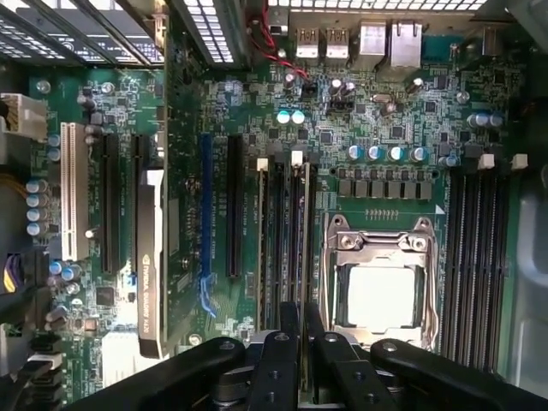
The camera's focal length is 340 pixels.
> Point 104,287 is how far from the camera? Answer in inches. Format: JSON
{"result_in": 8.8}
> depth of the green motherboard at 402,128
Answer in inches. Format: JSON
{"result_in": 8.5}
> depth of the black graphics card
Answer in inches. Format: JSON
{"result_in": 6.0}
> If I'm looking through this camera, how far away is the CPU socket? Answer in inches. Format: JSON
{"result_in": 8.5}
